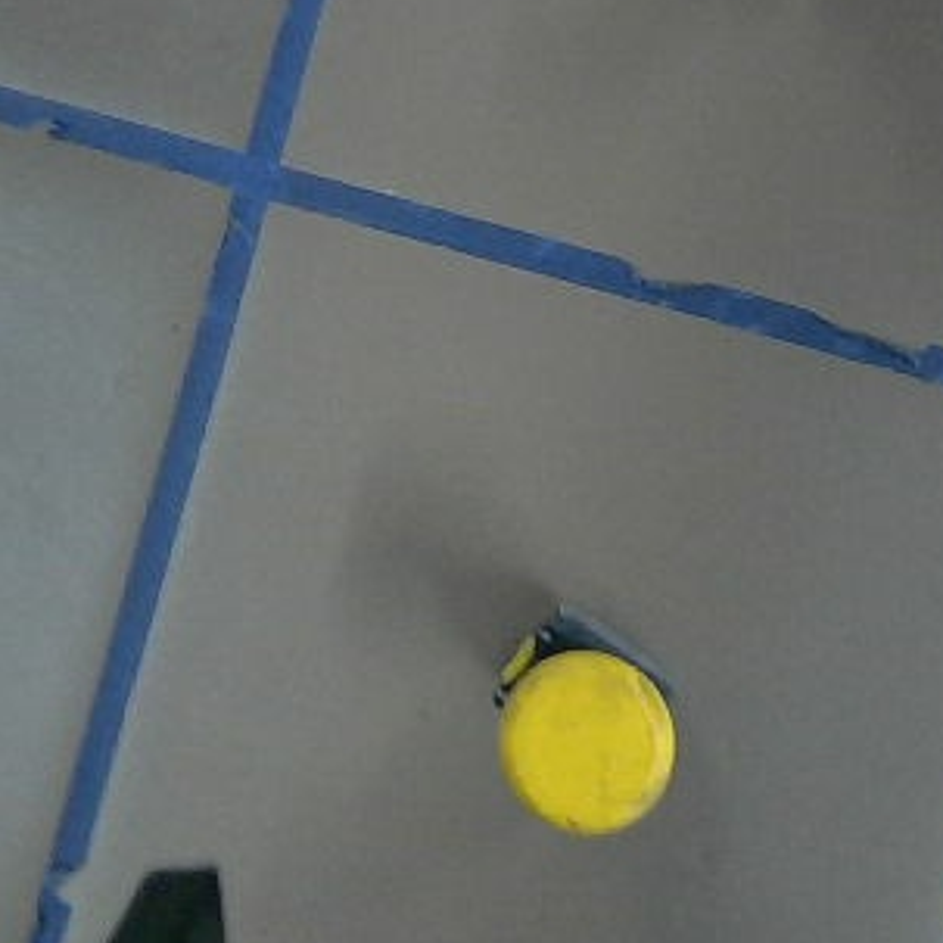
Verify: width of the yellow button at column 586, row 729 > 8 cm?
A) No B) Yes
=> A
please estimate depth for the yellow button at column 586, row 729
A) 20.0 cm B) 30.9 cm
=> B
